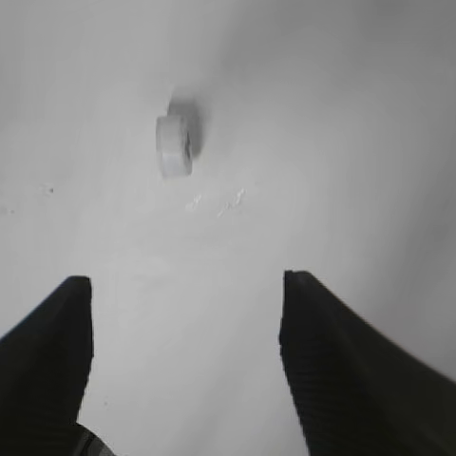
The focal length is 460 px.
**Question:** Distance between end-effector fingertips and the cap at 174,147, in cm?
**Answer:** Close to 10.1 cm.

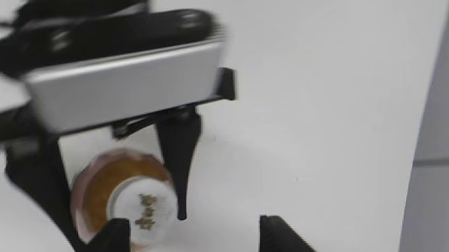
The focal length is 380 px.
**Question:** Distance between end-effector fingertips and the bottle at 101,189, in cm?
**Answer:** Close to 10.8 cm.

